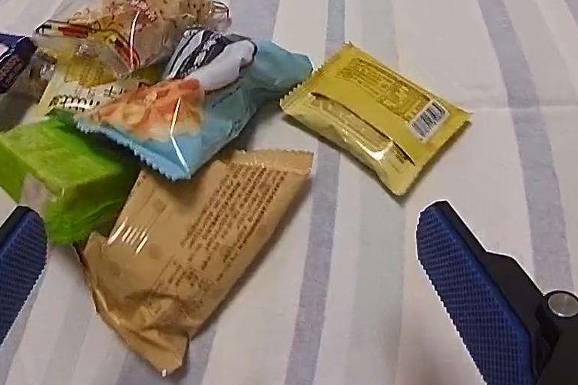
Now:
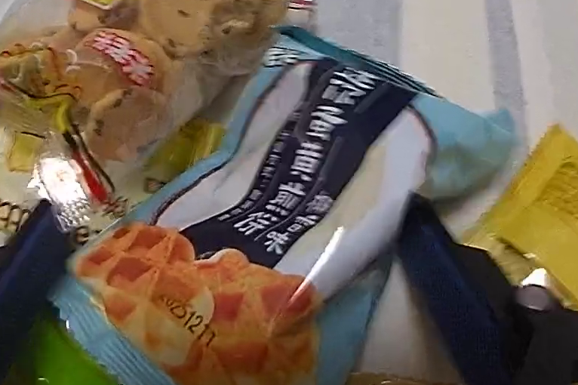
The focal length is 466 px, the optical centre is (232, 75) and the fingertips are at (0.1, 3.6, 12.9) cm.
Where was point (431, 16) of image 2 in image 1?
[294, 7]
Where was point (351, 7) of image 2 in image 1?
[249, 7]
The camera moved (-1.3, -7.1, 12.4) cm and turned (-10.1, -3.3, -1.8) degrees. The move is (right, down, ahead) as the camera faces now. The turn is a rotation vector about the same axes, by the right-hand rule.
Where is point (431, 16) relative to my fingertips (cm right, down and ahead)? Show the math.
In image 1: (294, 7)
Lens distortion: too large to triangulate
Depth by eye ≈ 15.3 cm
Right of the camera ≈ 7.0 cm
Down from the camera ≈ -2.1 cm
From the fingertips = (right, down, depth) − fingertips = (7.0, -2.1, 15.3) − (0.1, 3.6, 12.9) = (6.9, -5.7, 2.4) cm
Between the fingers? no
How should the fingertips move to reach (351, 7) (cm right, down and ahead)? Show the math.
In image 1: (249, 7)
Lens distortion: small
Without the rotation = (249, 7) rotated by (10.1, 3.3, 1.8) degrees = (281, -79)
Shift in y = -79 − 7 = -86 px
Pixels from centre = -79 − 75 = -154 px
Depth = (focal length × move down − pixels from centre × move ahead) / shift = (466 × (-7.1) − (-154) × 12.4) / (-86) = (-3308.6 − (-1909.6)) / (-86) = -1399 / (-86) = 16.3 cm
Right of the camera ≈ 4.3 cm
Down from the camera ≈ -2.5 cm
From the fingertips = (right, down, depth) − fingertips = (4.3, -2.5, 16.3) − (0.1, 3.6, 12.9) = (4.2, -6.1, 3.4) cm
Between the fingers? no
